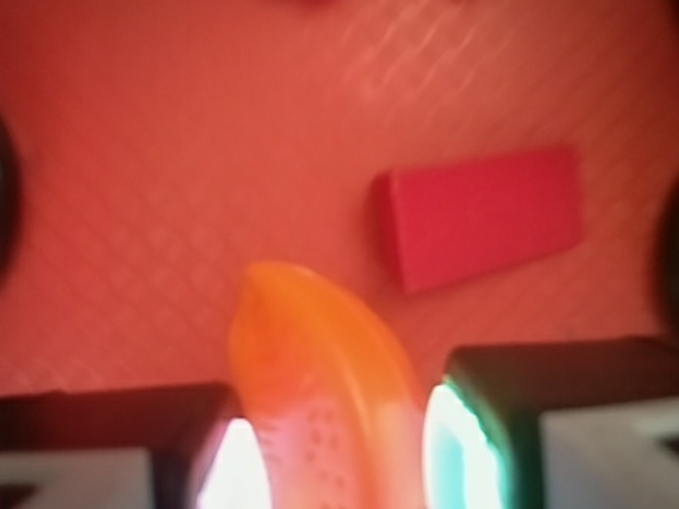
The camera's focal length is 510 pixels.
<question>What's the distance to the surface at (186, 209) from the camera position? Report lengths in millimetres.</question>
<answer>143</answer>
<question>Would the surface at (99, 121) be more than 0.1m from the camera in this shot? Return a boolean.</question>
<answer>True</answer>
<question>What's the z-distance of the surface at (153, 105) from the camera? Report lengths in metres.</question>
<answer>0.139</answer>
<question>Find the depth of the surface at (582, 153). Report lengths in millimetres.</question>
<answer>146</answer>
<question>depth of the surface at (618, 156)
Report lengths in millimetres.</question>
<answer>147</answer>
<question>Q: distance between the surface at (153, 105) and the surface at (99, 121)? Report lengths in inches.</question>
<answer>0.6</answer>
